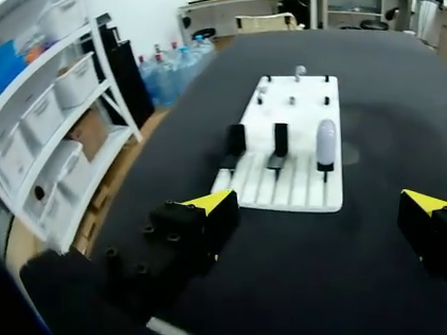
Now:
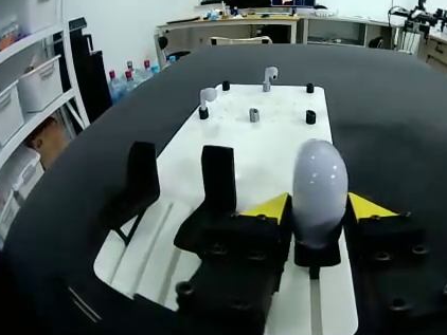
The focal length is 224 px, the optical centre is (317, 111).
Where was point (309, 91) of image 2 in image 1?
[327, 80]
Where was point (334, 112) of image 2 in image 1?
[342, 95]
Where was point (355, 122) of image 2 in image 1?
[356, 102]
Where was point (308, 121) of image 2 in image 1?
[325, 103]
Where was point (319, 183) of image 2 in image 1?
[325, 138]
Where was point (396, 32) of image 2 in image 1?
[413, 0]
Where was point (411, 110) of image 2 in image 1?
[396, 92]
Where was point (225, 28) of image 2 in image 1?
[246, 3]
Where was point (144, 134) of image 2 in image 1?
[219, 117]
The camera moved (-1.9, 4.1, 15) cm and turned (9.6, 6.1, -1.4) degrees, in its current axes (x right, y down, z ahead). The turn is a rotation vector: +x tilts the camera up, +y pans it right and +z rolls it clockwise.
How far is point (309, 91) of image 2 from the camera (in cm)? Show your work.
Same point in image 1: (327, 80)
Lens distortion: small
Corrected for the turn = (327, 80) rotated by (-9.6, -6.1, 1.4) degrees = (303, 118)
Parallax in y = 118 - 91 = 27 px
Pixels from centre = 118 - 111 = 7 px
Depth = (focal length * move down - pixels from centre * move ahead) / parallax = (224 * 4.1 - 7 * 15) / 27 = (918.4 - 105) / 27 = 813.4 / 27 = 30.1 cm
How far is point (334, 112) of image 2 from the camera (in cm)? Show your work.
Same point in image 1: (342, 95)
Lens distortion: small
Corrected for the turn = (342, 95) rotated by (-9.6, -6.1, 1.4) degrees = (318, 133)
Parallax in y = 133 - 112 = 21 px
Pixels from centre = 133 - 111 = 22 px
Depth = (focal length * move down - pixels from centre * move ahead) / parallax = (224 * 4.1 - 22 * 15) / 21 = (918.4 - 330) / 21 = 588.4 / 21 = 28.0 cm
